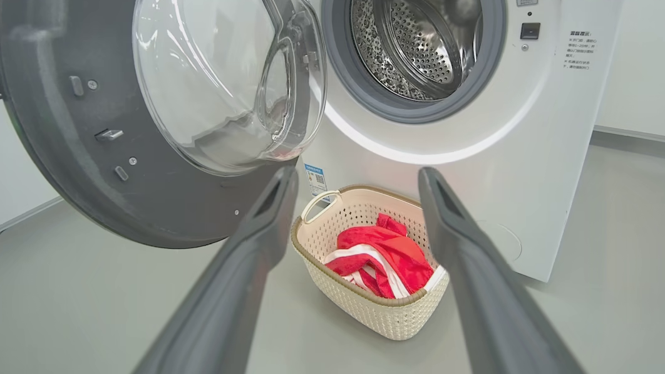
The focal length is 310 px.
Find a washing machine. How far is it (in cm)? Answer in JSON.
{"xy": [194, 69], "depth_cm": 29.0}
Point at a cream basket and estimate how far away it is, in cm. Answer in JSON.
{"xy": [394, 316], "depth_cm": 42.3}
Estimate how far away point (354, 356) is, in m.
0.475
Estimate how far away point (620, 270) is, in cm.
52.6
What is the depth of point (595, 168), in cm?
78.1
